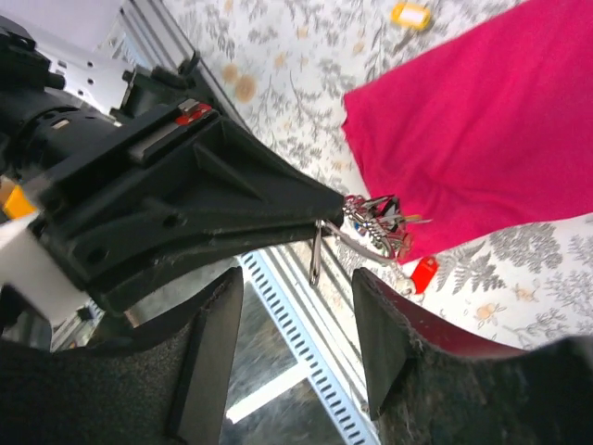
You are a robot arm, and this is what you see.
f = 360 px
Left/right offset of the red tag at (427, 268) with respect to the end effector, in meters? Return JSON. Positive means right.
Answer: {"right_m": 0.148}
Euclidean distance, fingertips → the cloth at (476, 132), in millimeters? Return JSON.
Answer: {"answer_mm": 317}
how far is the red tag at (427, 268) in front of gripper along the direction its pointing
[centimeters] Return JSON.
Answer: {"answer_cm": 15.1}
